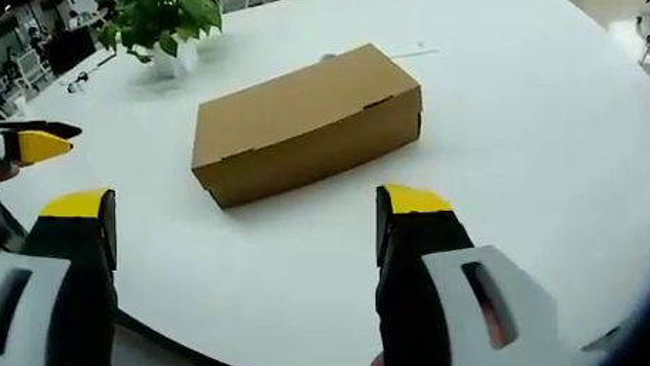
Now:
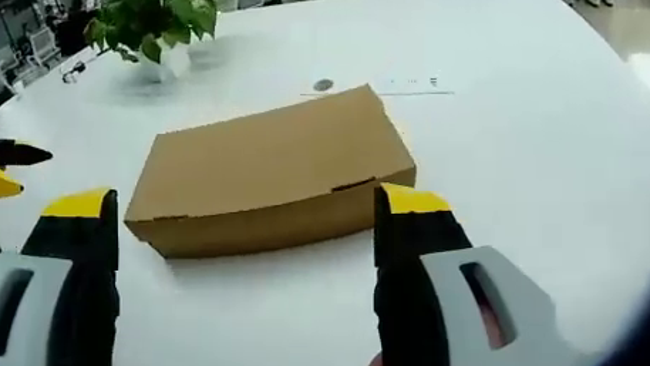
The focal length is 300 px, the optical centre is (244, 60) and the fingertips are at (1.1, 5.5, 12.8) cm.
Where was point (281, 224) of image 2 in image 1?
[324, 148]
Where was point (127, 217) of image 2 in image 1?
[194, 164]
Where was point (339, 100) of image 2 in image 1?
[347, 56]
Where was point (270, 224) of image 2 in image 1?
[317, 149]
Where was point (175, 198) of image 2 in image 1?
[234, 141]
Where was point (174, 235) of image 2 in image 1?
[233, 178]
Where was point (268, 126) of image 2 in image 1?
[296, 81]
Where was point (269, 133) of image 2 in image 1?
[299, 85]
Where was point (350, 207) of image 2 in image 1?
[378, 127]
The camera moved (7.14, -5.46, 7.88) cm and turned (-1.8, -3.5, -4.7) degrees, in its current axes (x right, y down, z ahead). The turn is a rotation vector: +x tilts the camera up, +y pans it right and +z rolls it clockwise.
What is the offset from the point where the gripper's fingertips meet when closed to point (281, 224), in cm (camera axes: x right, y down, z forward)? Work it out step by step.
Same point in image 1: (324, 148)
Lens distortion: too large to triangulate
Depth by eye ≈ 25.3 cm
Right of the camera ≈ 3.5 cm
Down from the camera ≈ 15.5 cm
From the fingertips = (right, down, depth) − fingertips = (3.5, 15.5, 25.3) − (1.1, 5.5, 12.8) = (2.4, 10.0, 12.5) cm
Would the fingertips close on that exact spot? no
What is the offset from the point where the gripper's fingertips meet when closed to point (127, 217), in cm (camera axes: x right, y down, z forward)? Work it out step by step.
Same point in image 1: (194, 164)
Lens distortion: too large to triangulate
Depth by eye ≈ 26.9 cm
Right of the camera ≈ -12.4 cm
Down from the camera ≈ 16.6 cm
From the fingertips = (right, down, depth) − fingertips = (-12.4, 16.6, 26.9) − (1.1, 5.5, 12.8) = (-13.5, 11.1, 14.1) cm
Would the fingertips close on that exact spot? no
